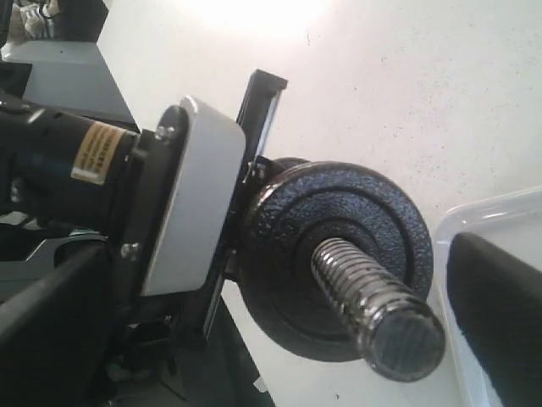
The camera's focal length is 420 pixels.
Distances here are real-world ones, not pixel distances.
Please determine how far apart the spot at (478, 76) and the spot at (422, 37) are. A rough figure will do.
Approximately 7 cm.

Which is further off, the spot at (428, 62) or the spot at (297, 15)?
The spot at (297, 15) is the more distant one.

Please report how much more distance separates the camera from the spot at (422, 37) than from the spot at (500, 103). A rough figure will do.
That's about 6 cm.

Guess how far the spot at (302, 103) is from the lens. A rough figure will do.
The depth is 47 cm.

